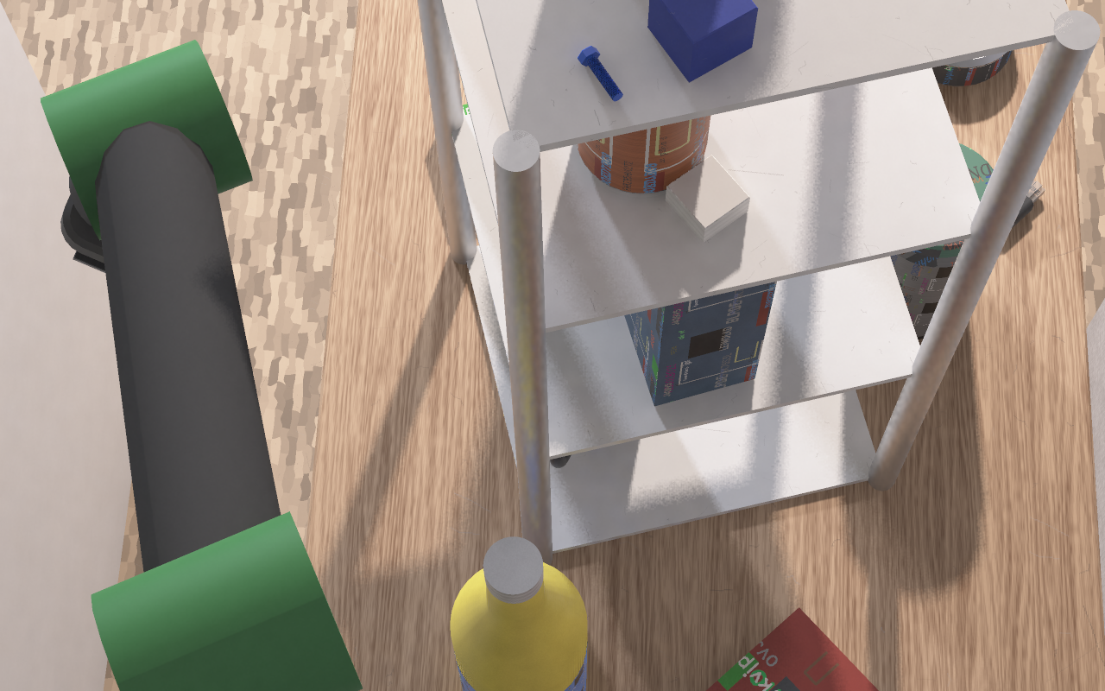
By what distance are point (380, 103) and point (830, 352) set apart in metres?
0.441

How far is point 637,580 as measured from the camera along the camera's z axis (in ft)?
4.305

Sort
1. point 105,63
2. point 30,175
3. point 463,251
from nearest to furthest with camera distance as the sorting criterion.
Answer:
point 463,251
point 30,175
point 105,63

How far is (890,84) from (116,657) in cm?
50.3

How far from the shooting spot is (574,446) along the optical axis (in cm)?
114.5

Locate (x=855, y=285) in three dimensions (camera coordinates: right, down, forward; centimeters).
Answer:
(17.8, -3.5, 118.2)

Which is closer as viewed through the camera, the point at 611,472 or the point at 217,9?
the point at 611,472

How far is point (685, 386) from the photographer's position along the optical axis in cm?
113.8

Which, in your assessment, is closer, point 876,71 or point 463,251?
point 876,71

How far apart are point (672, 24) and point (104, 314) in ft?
4.395

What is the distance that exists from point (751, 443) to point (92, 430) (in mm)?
885

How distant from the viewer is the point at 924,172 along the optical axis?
100.3cm

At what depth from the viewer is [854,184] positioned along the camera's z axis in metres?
1.001

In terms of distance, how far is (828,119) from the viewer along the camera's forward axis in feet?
3.329

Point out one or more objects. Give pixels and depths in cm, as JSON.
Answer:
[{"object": "bolt", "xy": [599, 72], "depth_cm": 80.7}, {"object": "bottle", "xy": [520, 624], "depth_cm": 105.1}]

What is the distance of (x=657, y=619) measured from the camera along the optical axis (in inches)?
51.25

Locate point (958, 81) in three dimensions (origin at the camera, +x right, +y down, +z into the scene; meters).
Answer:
(0.291, -0.189, 1.440)

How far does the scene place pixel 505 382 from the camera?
136.0cm
